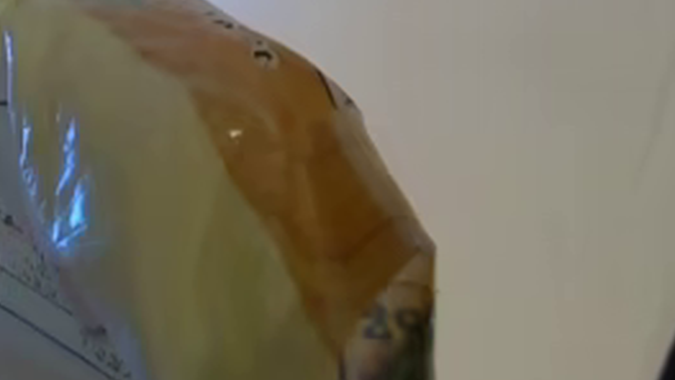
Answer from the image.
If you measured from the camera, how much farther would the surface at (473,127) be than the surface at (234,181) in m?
0.214 meters

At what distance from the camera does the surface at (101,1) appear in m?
0.088 meters

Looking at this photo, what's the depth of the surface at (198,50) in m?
0.082 meters

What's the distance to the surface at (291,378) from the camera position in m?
0.070 meters

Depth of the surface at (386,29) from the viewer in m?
0.263 meters

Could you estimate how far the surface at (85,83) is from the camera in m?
0.083 meters

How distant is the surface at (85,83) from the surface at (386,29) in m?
0.188 meters

